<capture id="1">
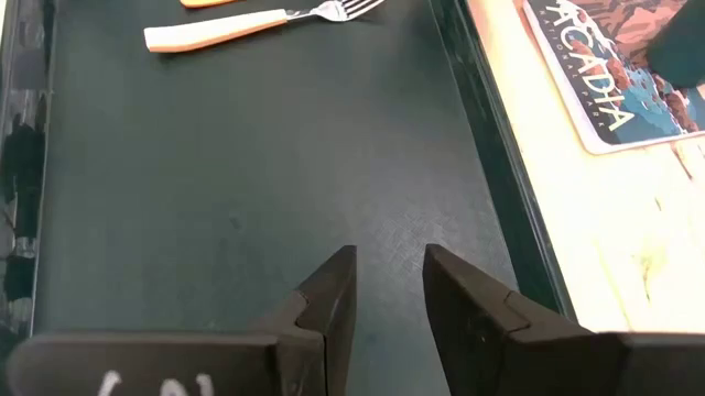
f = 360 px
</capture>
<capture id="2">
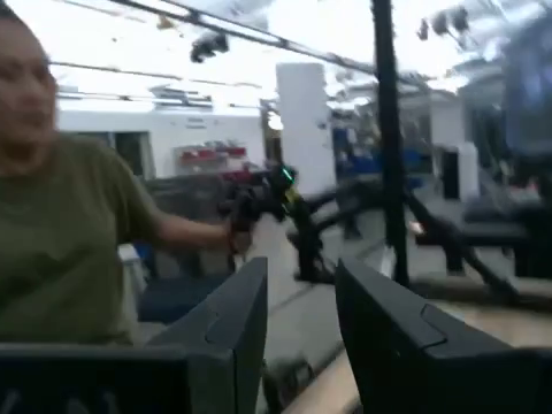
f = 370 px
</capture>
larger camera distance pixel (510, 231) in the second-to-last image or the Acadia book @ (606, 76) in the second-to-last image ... Acadia book @ (606, 76) in the second-to-last image
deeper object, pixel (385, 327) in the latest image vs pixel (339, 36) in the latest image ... pixel (339, 36) in the latest image
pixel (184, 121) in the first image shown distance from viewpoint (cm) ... 27
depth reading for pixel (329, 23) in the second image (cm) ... 433
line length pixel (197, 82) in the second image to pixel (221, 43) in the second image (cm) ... 53
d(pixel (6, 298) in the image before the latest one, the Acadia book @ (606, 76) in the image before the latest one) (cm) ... 46
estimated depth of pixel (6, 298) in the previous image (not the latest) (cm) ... 22
